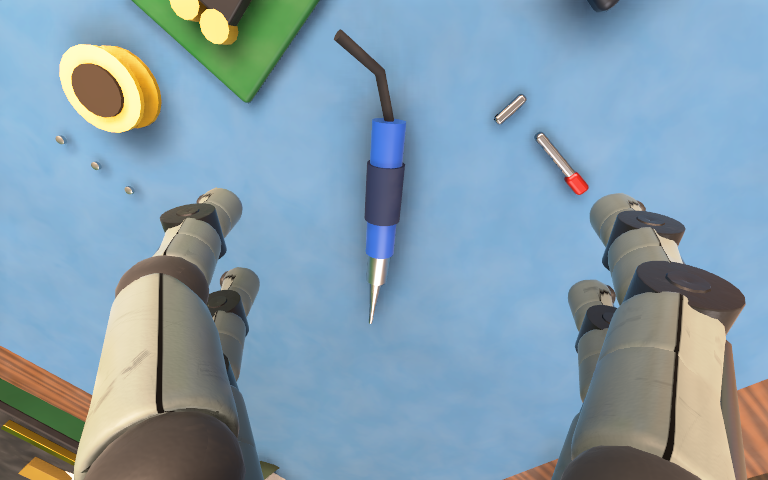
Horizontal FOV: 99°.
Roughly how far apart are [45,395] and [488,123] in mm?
785

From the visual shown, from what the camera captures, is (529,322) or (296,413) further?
(296,413)

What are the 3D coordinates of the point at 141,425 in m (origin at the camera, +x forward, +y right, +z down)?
(0.044, -0.032, 0.024)

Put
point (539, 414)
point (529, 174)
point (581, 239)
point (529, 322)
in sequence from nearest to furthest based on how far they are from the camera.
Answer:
point (529, 174) → point (581, 239) → point (529, 322) → point (539, 414)

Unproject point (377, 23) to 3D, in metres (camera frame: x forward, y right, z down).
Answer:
(0.252, -0.005, -0.164)

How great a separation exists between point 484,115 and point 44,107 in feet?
1.312

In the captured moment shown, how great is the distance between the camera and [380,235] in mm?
303

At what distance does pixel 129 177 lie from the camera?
334mm

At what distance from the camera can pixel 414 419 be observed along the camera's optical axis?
0.472 m

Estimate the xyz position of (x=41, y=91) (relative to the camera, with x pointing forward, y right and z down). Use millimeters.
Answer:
(301, -310, -135)

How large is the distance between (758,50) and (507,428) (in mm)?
467

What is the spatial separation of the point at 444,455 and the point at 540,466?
0.149 meters

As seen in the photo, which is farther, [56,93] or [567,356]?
[567,356]

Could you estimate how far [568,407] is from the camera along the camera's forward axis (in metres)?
0.430

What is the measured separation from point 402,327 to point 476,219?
0.520ft

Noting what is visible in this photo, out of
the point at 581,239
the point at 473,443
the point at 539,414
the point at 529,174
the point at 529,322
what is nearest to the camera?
the point at 529,174

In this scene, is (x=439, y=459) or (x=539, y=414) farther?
(x=439, y=459)

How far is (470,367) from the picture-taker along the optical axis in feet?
1.356

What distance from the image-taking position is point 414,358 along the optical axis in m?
0.415

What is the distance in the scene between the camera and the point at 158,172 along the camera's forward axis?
0.328 m

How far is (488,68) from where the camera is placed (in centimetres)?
25.9

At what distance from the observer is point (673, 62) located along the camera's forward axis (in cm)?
24.5
